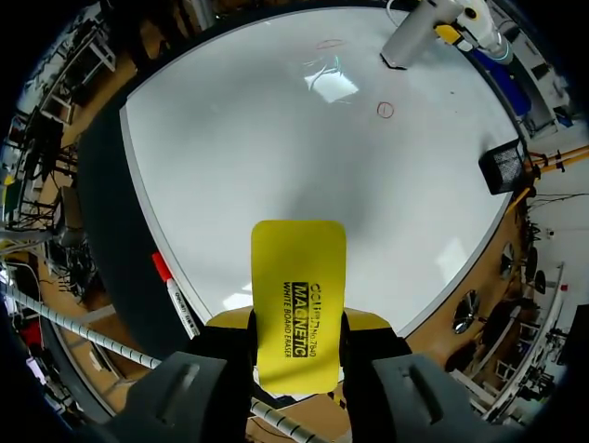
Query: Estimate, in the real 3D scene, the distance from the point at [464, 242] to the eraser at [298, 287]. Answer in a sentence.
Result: From the point at [464, 242] to the eraser at [298, 287] it is 27.8 cm.
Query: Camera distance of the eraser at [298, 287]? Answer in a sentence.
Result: The distance between the lens and the eraser at [298, 287] is 9.7 cm.
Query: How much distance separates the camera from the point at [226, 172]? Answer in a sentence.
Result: The scene depth at the point at [226, 172] is 20.8 cm.
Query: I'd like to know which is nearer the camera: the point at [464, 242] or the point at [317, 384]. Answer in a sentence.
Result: From the camera's viewpoint, the closer of the point at [464, 242] and the point at [317, 384] is the point at [317, 384].
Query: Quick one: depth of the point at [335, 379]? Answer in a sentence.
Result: The point at [335, 379] appears at a camera distance of 8.7 cm.
